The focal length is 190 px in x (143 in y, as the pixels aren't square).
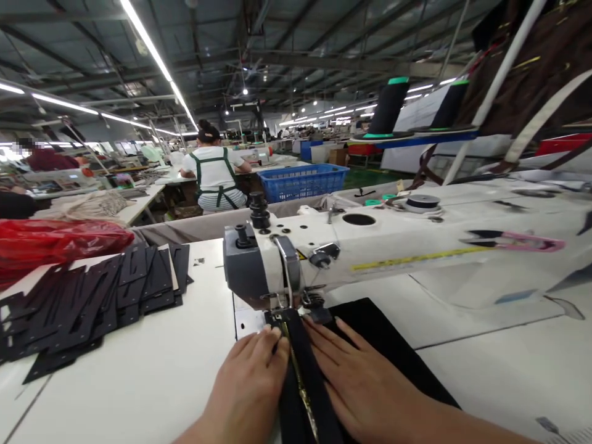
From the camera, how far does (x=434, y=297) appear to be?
0.369m

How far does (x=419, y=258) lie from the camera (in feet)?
0.707

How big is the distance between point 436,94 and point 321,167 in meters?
1.358

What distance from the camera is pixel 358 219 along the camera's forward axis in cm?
21.2

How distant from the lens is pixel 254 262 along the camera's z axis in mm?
163

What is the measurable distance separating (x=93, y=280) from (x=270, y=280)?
18.10 inches

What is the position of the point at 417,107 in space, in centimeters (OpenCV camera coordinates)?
(32.5, -42.1, 60.9)

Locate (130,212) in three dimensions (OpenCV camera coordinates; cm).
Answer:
(-93.1, -7.2, 92.8)

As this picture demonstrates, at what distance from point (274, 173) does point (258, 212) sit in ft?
5.516

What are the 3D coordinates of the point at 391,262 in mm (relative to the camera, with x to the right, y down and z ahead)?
(89, 51, 207)

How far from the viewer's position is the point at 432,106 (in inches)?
23.82

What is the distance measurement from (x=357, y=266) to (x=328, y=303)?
18.4 cm

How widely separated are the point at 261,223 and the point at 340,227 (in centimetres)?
7.5

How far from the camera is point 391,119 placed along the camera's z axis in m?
0.455

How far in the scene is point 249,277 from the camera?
0.555 feet

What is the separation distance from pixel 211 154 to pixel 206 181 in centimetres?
26.5

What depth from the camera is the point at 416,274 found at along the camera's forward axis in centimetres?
40.8

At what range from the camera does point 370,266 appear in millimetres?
203
